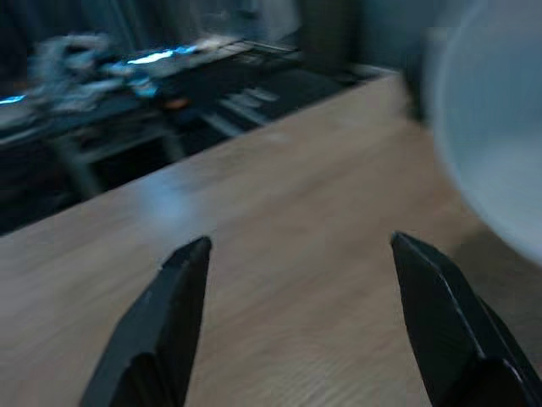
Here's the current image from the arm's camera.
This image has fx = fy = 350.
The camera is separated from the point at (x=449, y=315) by 75 mm.
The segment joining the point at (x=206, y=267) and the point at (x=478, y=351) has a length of 72 mm.
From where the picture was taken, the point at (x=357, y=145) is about 404 mm away.
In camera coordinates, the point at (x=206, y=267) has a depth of 107 mm.
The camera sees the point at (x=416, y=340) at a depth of 90 mm.
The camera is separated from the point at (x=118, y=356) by 64 mm.
